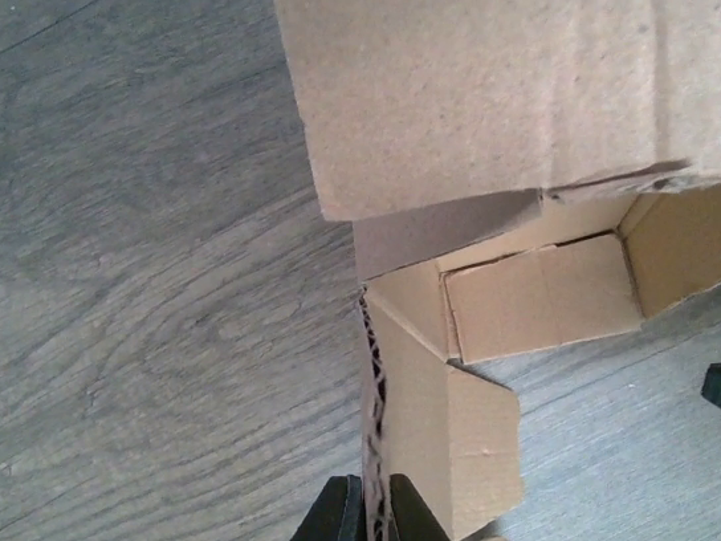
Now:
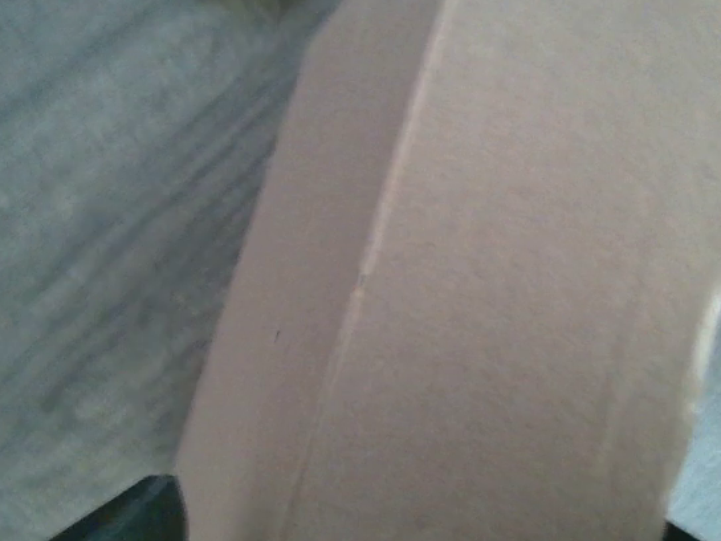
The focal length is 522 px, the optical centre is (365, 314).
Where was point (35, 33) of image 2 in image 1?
[257, 32]
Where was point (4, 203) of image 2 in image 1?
[203, 159]
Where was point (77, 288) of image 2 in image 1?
[242, 238]
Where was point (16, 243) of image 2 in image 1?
[205, 192]
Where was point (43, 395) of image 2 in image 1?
[198, 311]
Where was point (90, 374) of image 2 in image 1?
[236, 305]
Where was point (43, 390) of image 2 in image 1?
[199, 308]
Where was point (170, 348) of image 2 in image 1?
[300, 301]
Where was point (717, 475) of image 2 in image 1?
[682, 509]
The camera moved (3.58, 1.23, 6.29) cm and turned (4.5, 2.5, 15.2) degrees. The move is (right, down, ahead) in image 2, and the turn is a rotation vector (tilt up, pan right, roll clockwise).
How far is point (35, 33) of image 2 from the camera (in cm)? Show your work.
Same point in image 1: (257, 32)
Lens distortion: small
With the camera's turn undone = (257, 32) rotated by (-4.5, -2.5, -15.2) degrees = (174, 119)
Disparity in x = 174 - 35 = 139 px
Pixels from centre = 174 - 365 = -191 px
Depth = (focal length × move right - pixels from centre × move ahead) / disparity = (522 × 3.58 - (-191) × 6.29) / 139 = (1868.76 - (-1201.39)) / 139 = 3070.15 / 139 = 22.1 cm
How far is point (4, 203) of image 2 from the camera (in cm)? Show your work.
Same point in image 1: (203, 159)
Lens distortion: small
With the camera's turn undone = (203, 159) rotated by (-4.5, -2.5, -15.2) degrees = (151, 251)
Disparity in x = 151 - 4 = 147 px
Pixels from centre = 151 - 365 = -214 px
Depth = (focal length × move right - pixels from centre × move ahead) / disparity = (522 × 3.58 - (-214) × 6.29) / 147 = (1868.76 - (-1346.06)) / 147 = 3214.82 / 147 = 21.9 cm
